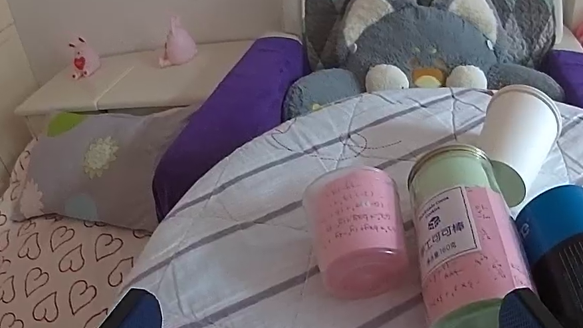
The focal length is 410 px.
How wide is the pink cup at (x=353, y=205), so I know how far to open the claw in centimeters?

About 5.8 centimeters

Which is more close to camera, the pink cup at (x=353, y=205) or the white paper cup at (x=522, y=122)?

The pink cup

Could you tell me how long the pink cup at (x=353, y=205) is in the real world in centimeters?

About 8.7 centimeters

How far off is the blue-and-black can at (x=582, y=275) from the pink cup at (x=353, y=205) in centimeters?

About 14.8 centimeters

Please report the distance between the lens and the blue-and-black can at (x=582, y=275). I need it in centimeters.

About 19.5 centimeters

